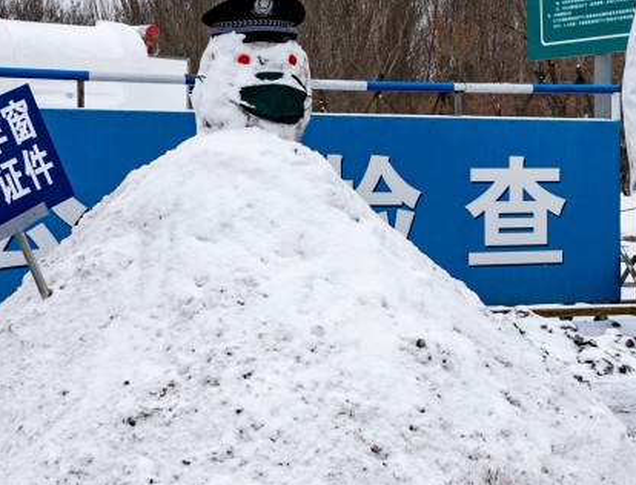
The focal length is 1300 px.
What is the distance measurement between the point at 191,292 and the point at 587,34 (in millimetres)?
7058

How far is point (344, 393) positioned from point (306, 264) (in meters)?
0.54

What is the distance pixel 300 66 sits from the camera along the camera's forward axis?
487cm

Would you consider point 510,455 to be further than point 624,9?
No

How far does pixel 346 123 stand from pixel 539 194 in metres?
1.37

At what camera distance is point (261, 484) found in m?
3.10

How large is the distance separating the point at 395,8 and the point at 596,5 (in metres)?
23.6

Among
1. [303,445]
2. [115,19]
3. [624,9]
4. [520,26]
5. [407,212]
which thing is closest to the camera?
[303,445]

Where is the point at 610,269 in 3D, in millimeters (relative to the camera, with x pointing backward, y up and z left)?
(-8155, -168, -1839)

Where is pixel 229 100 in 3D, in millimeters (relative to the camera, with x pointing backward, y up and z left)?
(-4770, 524, 326)

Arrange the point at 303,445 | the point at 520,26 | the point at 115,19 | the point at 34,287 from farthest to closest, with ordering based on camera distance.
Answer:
the point at 115,19 → the point at 520,26 → the point at 34,287 → the point at 303,445

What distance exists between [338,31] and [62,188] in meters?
29.0

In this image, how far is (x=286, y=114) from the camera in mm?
4778

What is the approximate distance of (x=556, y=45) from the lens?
1032 centimetres

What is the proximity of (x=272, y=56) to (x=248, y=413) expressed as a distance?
1.91 m

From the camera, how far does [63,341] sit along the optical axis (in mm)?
3697

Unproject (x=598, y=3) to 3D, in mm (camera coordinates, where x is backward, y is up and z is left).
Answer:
(-9923, 1842, -2163)

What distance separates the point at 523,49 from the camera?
102 ft

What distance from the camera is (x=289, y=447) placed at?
3.18 m

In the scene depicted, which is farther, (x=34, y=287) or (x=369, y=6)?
(x=369, y=6)

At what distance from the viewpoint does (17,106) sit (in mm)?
4205

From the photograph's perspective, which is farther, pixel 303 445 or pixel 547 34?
pixel 547 34

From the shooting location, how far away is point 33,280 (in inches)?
172
